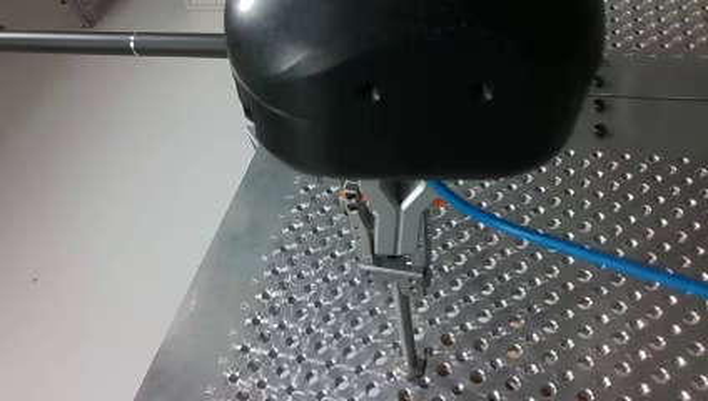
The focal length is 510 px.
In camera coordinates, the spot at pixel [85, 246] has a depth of 1.383 m.
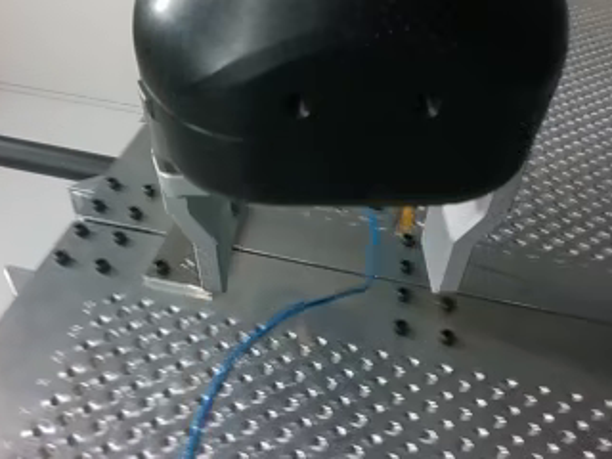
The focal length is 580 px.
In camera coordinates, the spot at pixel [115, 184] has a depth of 0.473 m.
